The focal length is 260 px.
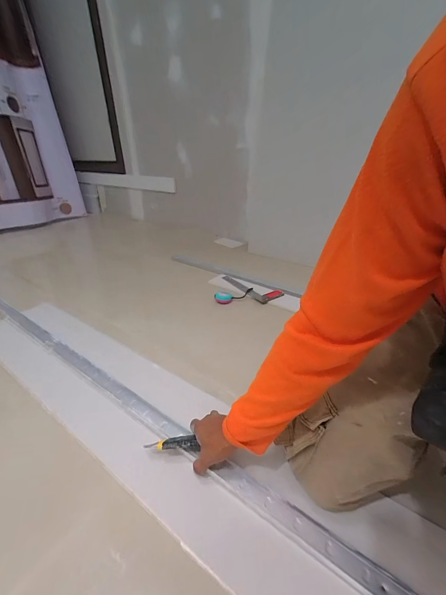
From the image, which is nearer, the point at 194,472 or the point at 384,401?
the point at 384,401

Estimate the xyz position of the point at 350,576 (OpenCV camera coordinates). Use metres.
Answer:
(0.180, 0.394, 0.370)

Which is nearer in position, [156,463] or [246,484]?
[246,484]

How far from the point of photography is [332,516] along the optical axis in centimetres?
44.4

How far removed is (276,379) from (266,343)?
51.7 cm

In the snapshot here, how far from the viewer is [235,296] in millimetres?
1119

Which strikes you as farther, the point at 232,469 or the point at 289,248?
the point at 289,248

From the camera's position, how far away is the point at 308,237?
5.717ft

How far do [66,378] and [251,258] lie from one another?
115.2 cm

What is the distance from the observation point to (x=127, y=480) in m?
0.497

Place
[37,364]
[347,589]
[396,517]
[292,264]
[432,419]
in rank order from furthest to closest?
1. [292,264]
2. [37,364]
3. [396,517]
4. [347,589]
5. [432,419]

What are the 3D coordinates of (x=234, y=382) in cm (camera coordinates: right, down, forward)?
(3.0, 23.3, 71.3)

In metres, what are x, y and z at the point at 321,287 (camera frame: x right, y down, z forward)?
(0.109, -0.011, 0.291)

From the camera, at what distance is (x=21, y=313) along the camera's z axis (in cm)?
100.0

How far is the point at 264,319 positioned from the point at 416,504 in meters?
0.622

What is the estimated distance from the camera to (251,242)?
5.670 feet

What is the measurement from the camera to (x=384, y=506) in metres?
0.459

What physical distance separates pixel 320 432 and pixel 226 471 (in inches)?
7.79

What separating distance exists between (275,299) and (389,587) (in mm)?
822

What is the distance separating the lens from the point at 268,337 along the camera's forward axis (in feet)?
2.936

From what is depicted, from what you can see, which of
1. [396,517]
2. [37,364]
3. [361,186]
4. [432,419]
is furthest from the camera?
[37,364]

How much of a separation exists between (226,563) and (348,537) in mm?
199

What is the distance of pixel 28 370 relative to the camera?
753mm
